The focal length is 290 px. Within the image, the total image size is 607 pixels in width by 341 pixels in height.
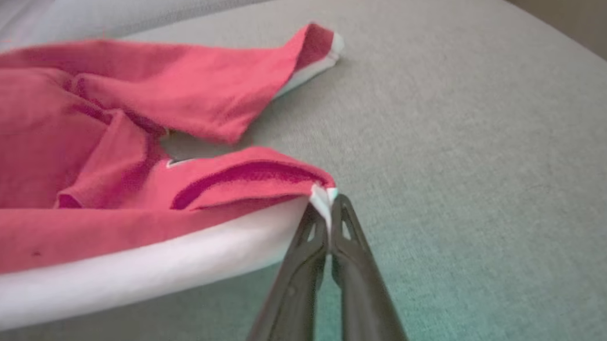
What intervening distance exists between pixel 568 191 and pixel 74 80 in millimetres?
306

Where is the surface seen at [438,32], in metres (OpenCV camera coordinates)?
(0.122, -0.126, 0.255)

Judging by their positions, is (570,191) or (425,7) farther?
(425,7)

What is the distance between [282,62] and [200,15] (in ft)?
1.246

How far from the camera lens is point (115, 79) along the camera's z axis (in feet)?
0.657

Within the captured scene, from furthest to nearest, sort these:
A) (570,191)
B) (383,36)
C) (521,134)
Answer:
(383,36)
(521,134)
(570,191)

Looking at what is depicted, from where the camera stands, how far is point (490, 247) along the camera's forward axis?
5.20 inches

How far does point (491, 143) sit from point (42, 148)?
0.258 meters

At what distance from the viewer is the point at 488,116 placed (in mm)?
180

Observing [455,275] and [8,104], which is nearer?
[455,275]

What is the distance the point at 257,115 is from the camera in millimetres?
189

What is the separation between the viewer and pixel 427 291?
12.5 cm

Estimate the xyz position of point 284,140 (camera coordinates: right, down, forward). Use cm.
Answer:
(-1.2, -1.9, 18.6)

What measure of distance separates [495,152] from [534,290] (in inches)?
3.14

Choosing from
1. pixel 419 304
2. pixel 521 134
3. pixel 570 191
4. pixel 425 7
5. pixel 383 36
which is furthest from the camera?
pixel 425 7

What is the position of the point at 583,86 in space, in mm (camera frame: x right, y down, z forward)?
(207, -63, 193)

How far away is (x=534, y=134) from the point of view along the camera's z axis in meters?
0.168

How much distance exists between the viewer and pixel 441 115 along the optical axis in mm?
185

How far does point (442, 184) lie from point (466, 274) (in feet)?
0.162

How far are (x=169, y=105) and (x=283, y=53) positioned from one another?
0.083 metres

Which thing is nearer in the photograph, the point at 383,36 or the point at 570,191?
the point at 570,191

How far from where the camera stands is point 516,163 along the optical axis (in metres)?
0.157

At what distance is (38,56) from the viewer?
7.81 inches
